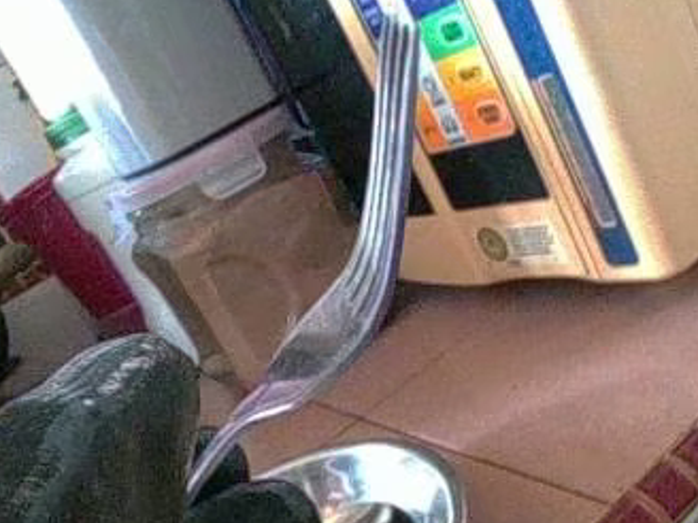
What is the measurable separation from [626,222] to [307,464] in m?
0.164

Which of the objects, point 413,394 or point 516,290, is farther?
point 516,290

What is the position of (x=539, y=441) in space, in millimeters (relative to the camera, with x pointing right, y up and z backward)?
(74, -70, -324)

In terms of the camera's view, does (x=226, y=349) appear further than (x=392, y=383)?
Yes

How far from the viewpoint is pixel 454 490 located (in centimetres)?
27.0

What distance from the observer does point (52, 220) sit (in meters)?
0.711

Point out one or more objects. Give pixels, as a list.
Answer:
- fork [345,294]

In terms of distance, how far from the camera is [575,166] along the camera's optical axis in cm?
34.9

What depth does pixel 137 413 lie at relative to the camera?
0.084 m

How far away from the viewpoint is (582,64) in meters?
0.323

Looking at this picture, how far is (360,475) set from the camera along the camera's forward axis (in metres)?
0.323

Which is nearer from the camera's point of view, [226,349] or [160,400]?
[160,400]

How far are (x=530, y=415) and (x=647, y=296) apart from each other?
0.088 meters

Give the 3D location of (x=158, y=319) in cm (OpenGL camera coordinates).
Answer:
(-13.7, -4.3, -62.6)

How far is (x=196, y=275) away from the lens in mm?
476

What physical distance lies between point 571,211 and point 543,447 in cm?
10.5

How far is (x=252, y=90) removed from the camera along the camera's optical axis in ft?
1.679

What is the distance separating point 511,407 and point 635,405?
59mm
